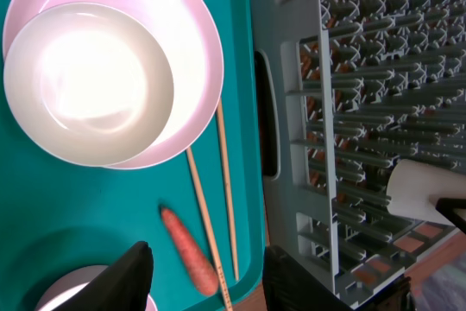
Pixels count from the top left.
Q1. how much do we shift the wrist sideways to center the fingers on the teal tray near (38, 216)
A1. 6.0 inches to the left

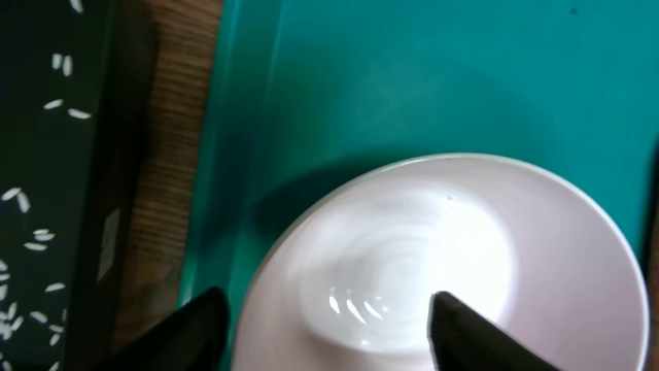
Q2. how much do we shift the wrist sideways to center the fingers on the teal tray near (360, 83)
A2. 0.5 inches to the right

